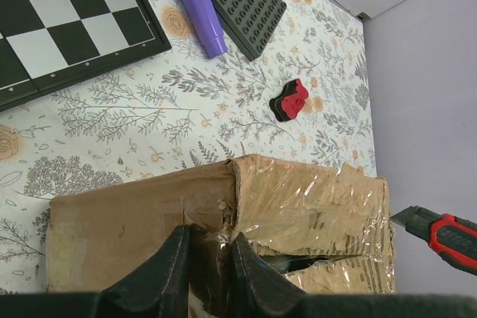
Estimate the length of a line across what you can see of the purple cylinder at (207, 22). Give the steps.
Actual span ~ 3.2 cm
Edge pixels: (194, 28), (218, 18)
Span in the image = sqrt((218 - 194)**2 + (28 - 18)**2) = 26 px
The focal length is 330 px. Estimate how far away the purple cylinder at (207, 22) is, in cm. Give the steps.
Distance from the camera = focal length * actual span / span in the image = 330 * 3.2 / 26 = 40.6 cm
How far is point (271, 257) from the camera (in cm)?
16.3
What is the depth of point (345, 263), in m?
0.205
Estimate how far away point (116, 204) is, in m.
0.188
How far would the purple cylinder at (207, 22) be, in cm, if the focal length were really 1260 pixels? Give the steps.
Distance from the camera = focal length * actual span / span in the image = 1260 * 3.2 / 26 = 155.1 cm
